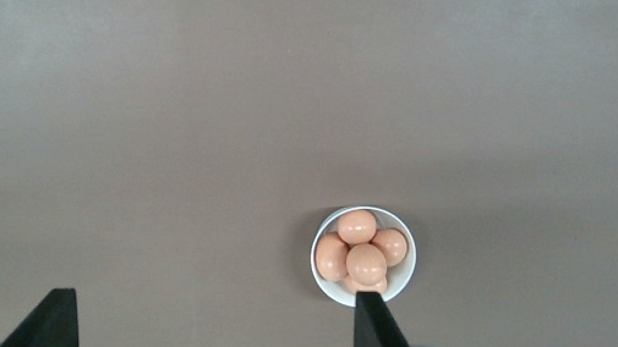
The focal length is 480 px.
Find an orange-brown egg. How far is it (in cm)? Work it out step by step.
Pixel: (331, 248)
Endpoints: (331, 232), (331, 280)
Span in the image = 280 - 232 = 48 px
Actual span ≈ 5.2 cm
Distance from the camera = focal length · actual span / span in the image = 480 · 5.2 / 48 = 52.0 cm
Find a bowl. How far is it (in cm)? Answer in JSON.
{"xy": [399, 274], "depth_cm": 53.7}
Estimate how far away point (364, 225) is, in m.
0.52
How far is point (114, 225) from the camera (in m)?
0.57
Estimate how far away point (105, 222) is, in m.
0.57
